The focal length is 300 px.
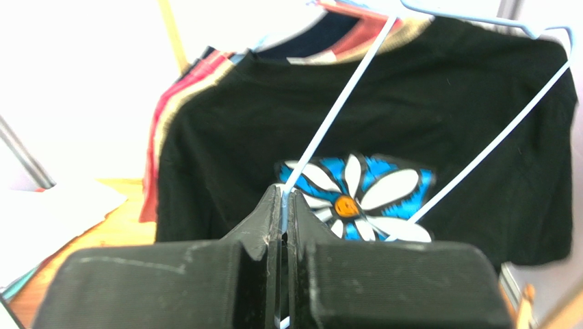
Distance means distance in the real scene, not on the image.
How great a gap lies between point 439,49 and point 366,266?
29.4 cm

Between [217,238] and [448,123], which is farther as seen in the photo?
[217,238]

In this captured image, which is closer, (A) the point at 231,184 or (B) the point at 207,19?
(A) the point at 231,184

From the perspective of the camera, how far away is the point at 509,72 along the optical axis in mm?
281

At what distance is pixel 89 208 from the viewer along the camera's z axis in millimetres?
782

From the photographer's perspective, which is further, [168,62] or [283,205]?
[168,62]

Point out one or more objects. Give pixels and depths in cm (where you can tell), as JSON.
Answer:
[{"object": "black shirt", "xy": [226, 137], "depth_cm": 34.4}, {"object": "blue wire", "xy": [342, 103]}]

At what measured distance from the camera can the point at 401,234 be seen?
38.4 centimetres

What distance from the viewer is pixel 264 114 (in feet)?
1.070

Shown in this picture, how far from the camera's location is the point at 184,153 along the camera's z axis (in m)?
0.356

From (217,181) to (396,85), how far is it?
0.789 ft

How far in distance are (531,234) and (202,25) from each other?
2.125 ft

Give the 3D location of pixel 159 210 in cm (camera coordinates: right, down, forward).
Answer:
(-18.7, 6.9, 42.6)

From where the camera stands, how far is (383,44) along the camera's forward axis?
27.3 cm

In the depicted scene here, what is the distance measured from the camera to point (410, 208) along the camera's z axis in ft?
1.221

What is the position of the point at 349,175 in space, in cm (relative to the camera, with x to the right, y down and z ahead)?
(7.8, 1.6, 37.3)

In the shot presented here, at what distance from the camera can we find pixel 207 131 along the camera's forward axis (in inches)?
13.30

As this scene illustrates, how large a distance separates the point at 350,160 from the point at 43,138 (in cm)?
92.6
